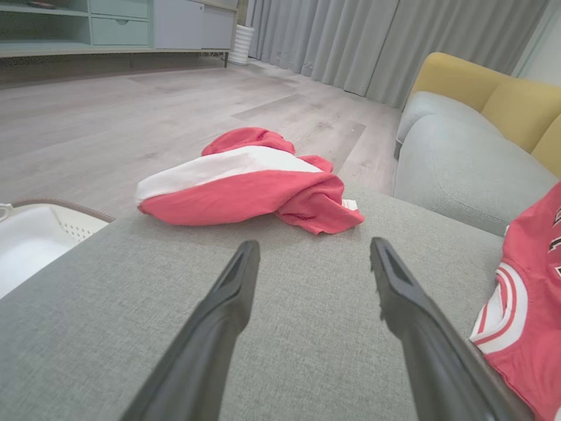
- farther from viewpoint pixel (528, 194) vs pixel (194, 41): Pixel (194, 41).
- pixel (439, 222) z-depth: 40 centimeters.
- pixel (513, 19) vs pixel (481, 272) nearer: Pixel (481, 272).
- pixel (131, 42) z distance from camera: 185 centimeters.
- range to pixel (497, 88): 217 centimeters.
